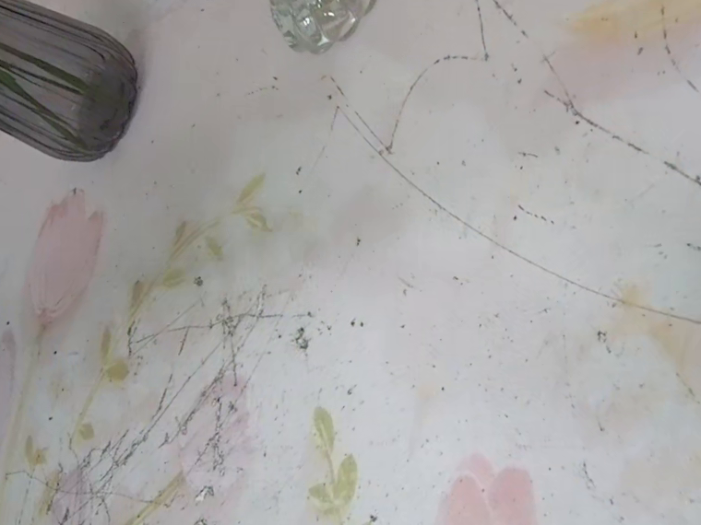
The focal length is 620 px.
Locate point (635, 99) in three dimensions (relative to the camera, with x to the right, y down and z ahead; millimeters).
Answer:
(128, -68, 258)

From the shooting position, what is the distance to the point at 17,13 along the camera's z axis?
508 millimetres

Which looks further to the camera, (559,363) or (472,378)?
(472,378)

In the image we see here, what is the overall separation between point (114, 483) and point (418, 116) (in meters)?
0.31

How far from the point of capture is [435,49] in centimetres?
34.8

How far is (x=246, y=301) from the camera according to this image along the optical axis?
410 millimetres

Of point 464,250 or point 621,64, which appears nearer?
point 621,64

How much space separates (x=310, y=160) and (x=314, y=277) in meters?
0.07

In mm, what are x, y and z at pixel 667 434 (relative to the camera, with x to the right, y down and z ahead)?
(124, 63, 219)

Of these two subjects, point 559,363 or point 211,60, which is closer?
point 559,363

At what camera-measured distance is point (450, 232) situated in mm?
313

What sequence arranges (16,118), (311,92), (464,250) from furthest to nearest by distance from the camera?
(16,118)
(311,92)
(464,250)

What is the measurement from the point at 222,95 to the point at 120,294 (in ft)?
0.52

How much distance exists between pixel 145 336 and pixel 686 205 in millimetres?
376

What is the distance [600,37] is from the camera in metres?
0.28

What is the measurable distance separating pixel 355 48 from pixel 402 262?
13.9cm

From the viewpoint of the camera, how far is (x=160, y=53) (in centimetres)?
55.2

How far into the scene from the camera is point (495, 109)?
31.0cm

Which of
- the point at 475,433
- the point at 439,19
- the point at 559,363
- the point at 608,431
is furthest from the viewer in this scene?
the point at 439,19

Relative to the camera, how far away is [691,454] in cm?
21.2

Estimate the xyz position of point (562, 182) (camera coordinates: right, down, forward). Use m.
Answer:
(0.099, -0.035, 0.275)

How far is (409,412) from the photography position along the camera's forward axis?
30.7 cm
